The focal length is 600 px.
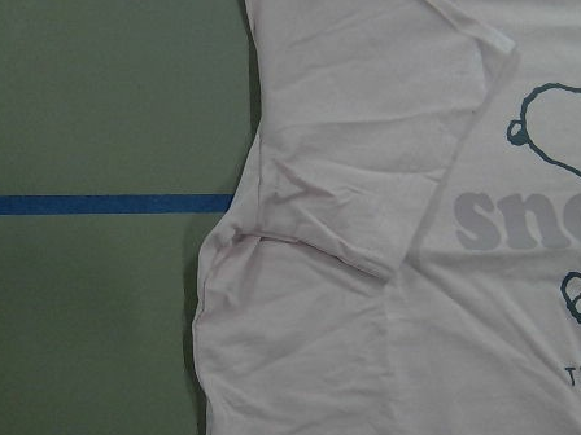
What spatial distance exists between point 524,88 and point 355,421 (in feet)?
0.738

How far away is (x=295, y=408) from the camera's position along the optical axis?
300 millimetres

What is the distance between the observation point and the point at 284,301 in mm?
313

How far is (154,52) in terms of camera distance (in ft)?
1.090

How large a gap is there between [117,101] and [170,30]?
5.3 centimetres

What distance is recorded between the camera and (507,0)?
39.4 centimetres

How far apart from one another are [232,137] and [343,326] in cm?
11.8

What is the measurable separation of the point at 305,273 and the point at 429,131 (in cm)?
11.3

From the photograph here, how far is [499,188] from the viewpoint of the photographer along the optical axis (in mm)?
355

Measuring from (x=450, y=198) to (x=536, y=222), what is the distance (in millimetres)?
53

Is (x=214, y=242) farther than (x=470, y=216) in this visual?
No

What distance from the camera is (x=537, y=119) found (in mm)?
375

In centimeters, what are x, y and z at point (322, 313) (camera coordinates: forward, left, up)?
(31.5, -1.6, -5.0)

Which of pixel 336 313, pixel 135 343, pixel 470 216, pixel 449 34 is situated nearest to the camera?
pixel 135 343

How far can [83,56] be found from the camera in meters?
0.323

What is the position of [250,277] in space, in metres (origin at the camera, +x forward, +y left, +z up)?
(0.311, 0.021, -0.031)

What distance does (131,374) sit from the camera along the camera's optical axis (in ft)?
0.947

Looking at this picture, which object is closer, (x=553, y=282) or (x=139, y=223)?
(x=139, y=223)

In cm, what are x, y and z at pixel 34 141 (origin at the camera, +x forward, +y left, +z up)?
(30.6, 13.2, 3.9)

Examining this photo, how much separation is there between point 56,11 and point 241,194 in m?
0.144

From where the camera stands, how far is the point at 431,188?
1.130ft

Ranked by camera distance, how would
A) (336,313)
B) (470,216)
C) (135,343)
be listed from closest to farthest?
1. (135,343)
2. (336,313)
3. (470,216)

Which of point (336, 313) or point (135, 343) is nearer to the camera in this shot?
point (135, 343)
